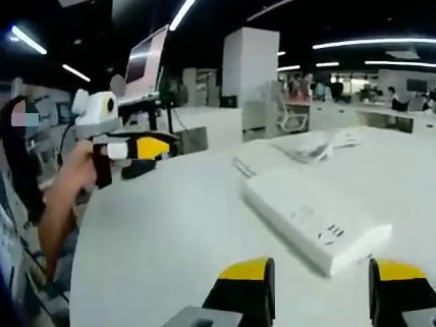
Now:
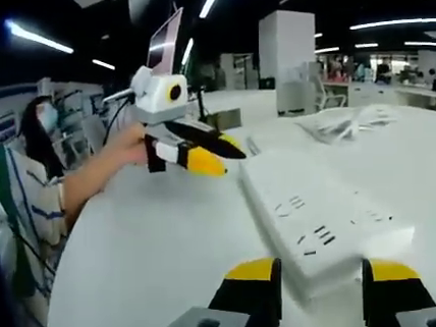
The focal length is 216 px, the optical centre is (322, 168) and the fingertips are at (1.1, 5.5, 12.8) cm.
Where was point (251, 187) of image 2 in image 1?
[259, 201]
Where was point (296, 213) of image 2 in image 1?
[309, 218]
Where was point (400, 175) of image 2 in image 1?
[374, 190]
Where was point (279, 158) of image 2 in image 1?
[279, 180]
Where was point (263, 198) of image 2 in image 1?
[276, 209]
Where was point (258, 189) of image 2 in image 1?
[268, 203]
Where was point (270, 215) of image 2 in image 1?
[288, 222]
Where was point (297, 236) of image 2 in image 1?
[317, 233]
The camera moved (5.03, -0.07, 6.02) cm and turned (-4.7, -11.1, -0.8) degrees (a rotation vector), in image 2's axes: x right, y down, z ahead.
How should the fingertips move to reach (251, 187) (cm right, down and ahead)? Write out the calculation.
In image 1: (259, 201)
Lens distortion: small
Without the rotation = (259, 201) rotated by (4.7, 11.1, 0.8) degrees = (303, 182)
Parallax in x = 303 - 251 = 52 px
Pixels from centre = 303 - 322 = -19 px
Depth = (focal length * move right - pixels from centre * move ahead) / parallax = (216 * 5.03 - (-19) * 6.02) / 52 = (1086.48 - (-114.38)) / 52 = 1200.86 / 52 = 23.1 cm
Right of the camera ~ -7.9 cm
Down from the camera ~ 2.2 cm
Offset = (right, down, depth) - fingertips = (-7.9, 2.2, 23.1) - (1.1, 5.5, 12.8) = (-9.0, -3.3, 10.3) cm
If I closed now, would that point be between the fingertips? no
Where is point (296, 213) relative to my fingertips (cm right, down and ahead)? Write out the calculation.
In image 1: (309, 218)
Lens distortion: small
Without the rotation = (309, 218) rotated by (4.7, 11.1, 0.8) degrees = (350, 200)
Parallax in x = 350 - 296 = 54 px
Pixels from centre = 350 - 322 = 28 px
Depth = (focal length * move right - pixels from centre * move ahead) / parallax = (216 * 5.03 - 28 * 6.02) / 54 = (1086.48 - 168.56) / 54 = 917.92 / 54 = 17.0 cm
Right of the camera = (x - centre x) * depth / focal length = (296 - 322) * 17.0 / 216 = -2.0 cm
Down from the camera = (y - centre y) * depth / focal length = (213 - 168) * 17.0 / 216 = 3.5 cm
Offset = (right, down, depth) - fingertips = (-2.0, 3.5, 17.0) - (1.1, 5.5, 12.8) = (-3.1, -2.0, 4.2) cm
If I closed now, would that point be between the fingertips? no
